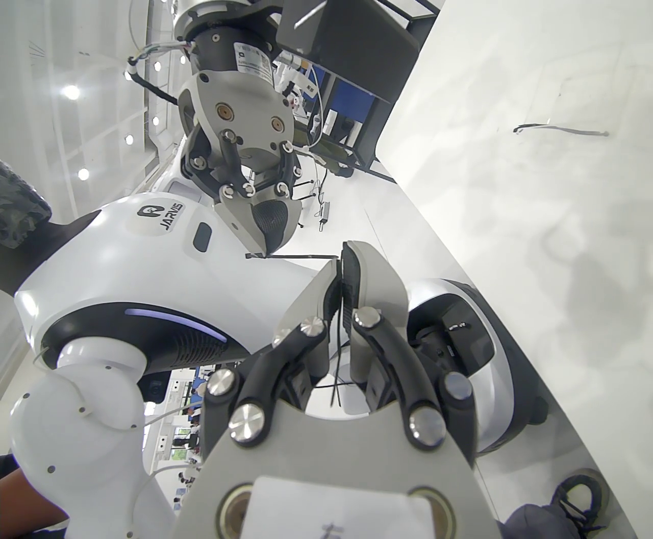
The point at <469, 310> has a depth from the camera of 77 cm.
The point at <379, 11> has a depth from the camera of 10 cm.
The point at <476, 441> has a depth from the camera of 6 cm.
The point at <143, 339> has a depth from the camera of 30 cm.
